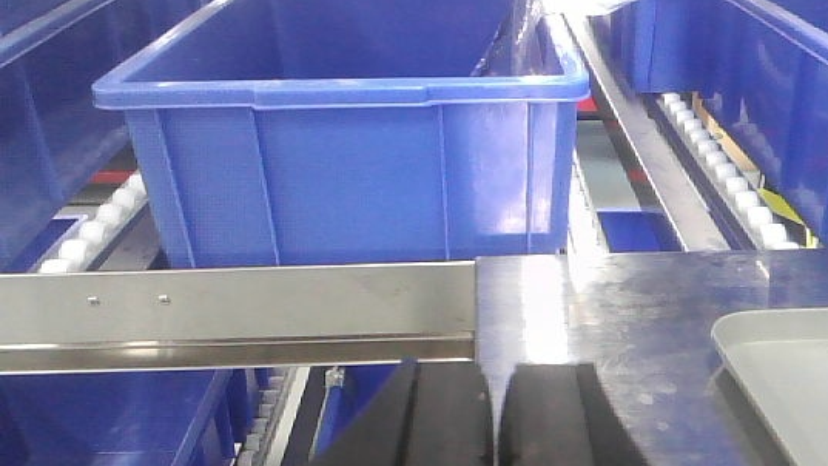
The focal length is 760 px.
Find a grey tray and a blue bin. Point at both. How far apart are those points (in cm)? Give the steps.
Grey tray: at (813, 369), depth ≈ 40.7 cm
Blue bin: at (313, 122), depth ≈ 54.4 cm
Offset across the image ≈ 33.3 cm
Depth offset = 54.4 - 40.7 = 13.7 cm
Straight-line distance = √(offset across the image² + depth offset²) = √(33.3² + 13.7²) = 36.0 cm
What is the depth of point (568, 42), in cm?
63.0
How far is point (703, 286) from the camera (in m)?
0.518
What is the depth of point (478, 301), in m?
0.510
